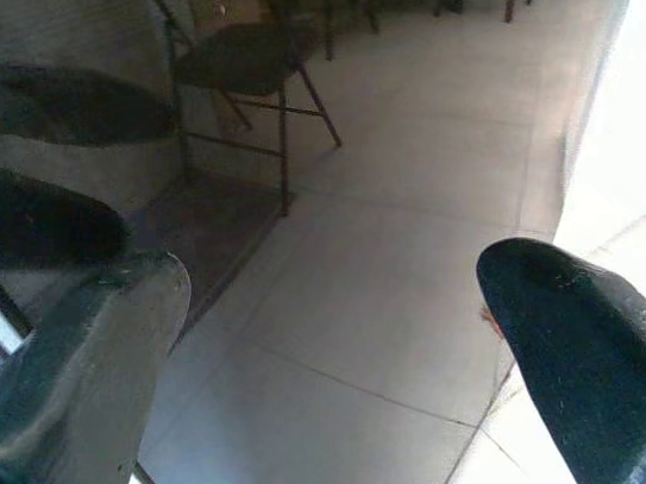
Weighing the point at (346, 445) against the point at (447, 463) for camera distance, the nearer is the point at (346, 445).
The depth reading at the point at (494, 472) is one hundred twelve centimetres.
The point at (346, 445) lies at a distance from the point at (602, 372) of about eighty-eight centimetres.
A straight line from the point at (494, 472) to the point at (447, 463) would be thirteen centimetres long.
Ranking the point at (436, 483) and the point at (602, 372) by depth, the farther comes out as the point at (436, 483).
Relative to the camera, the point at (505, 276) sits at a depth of nine centimetres.
